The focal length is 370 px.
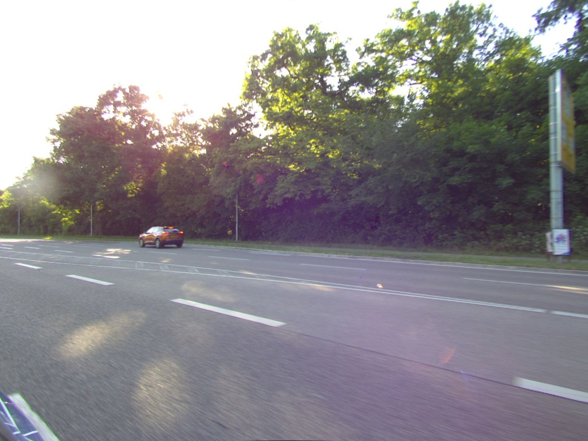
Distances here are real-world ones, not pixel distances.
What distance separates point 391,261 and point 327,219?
35.1ft

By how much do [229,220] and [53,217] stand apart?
153ft

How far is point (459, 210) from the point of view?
1877cm

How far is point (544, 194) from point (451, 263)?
20.1 ft

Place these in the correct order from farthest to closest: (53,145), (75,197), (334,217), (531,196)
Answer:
(53,145) > (75,197) > (334,217) > (531,196)

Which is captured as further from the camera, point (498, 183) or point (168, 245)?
point (168, 245)

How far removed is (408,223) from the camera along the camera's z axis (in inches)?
844

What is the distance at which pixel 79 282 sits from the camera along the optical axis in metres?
10.0

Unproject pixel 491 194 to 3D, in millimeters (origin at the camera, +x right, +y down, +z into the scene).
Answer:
(9875, -1280, 18385)

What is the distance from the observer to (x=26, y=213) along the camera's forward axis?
72204 mm

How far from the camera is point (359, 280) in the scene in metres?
10.2

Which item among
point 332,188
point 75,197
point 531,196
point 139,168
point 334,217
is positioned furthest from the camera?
point 139,168

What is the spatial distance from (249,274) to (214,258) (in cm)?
741

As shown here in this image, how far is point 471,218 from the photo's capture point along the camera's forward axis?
18742 mm

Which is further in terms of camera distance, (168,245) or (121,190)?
(121,190)

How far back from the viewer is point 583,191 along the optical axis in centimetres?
1613

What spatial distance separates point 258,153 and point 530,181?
1861cm

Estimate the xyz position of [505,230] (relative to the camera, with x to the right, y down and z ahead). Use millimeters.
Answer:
(10044, 468, 17507)

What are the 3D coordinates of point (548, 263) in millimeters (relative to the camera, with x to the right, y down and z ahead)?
(8713, 1427, 12632)

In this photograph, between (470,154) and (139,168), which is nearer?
(470,154)

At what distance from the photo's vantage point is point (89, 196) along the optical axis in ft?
120

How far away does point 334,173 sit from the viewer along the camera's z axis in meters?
24.6

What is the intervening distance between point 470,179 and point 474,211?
173 centimetres
